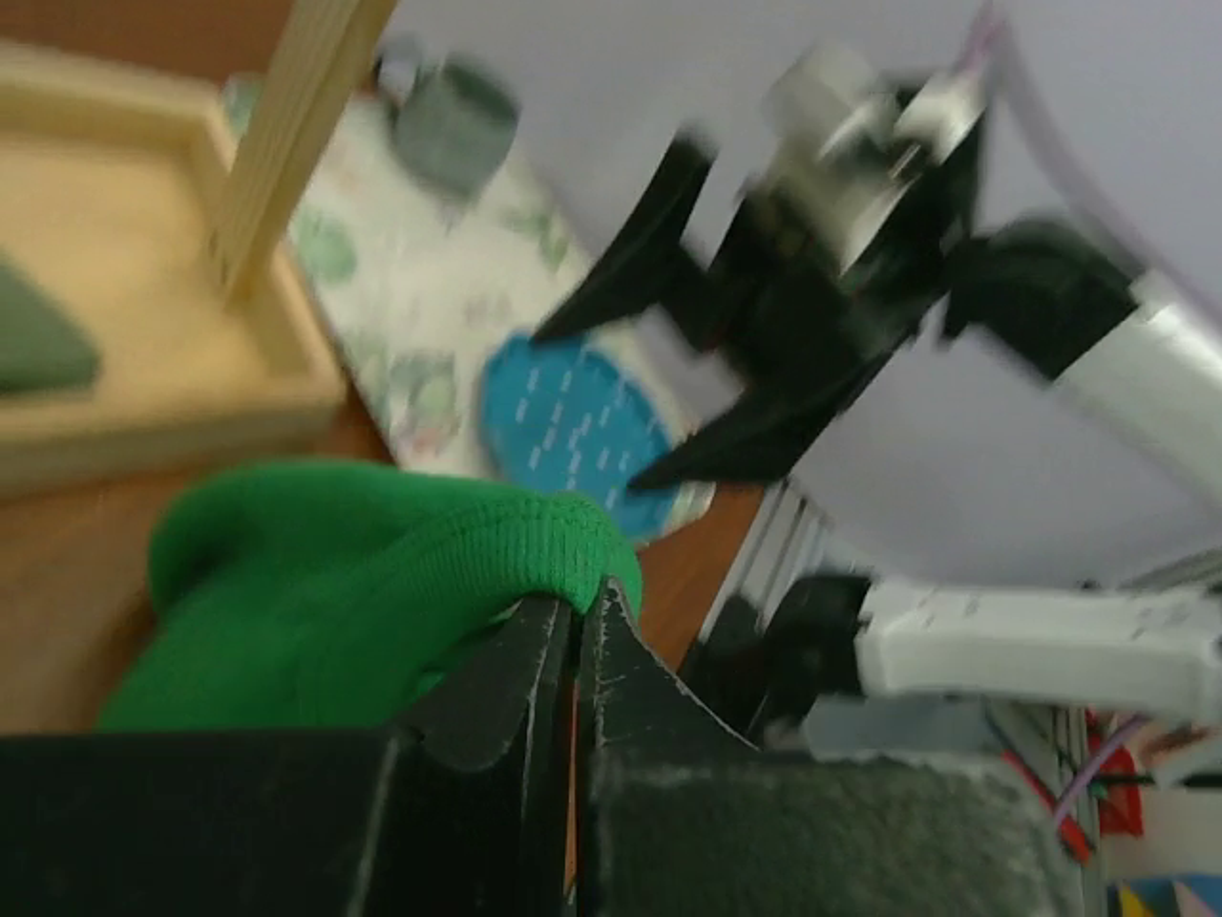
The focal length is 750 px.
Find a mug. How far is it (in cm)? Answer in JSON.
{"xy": [455, 115], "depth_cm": 60.8}
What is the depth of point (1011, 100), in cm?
57.3
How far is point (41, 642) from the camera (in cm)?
33.6
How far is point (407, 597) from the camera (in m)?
0.143
